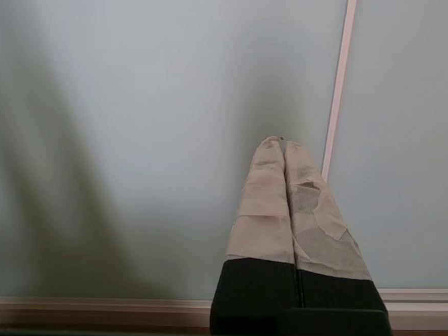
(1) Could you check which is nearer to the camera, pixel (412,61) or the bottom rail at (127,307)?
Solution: pixel (412,61)
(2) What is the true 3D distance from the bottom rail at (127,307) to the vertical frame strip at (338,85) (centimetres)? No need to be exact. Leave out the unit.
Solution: 74
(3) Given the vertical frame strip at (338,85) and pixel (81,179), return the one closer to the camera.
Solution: vertical frame strip at (338,85)
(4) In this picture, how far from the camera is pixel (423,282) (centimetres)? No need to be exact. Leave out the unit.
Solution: 85
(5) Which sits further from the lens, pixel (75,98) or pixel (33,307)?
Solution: pixel (33,307)
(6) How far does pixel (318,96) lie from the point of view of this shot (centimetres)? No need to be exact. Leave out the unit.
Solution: 58
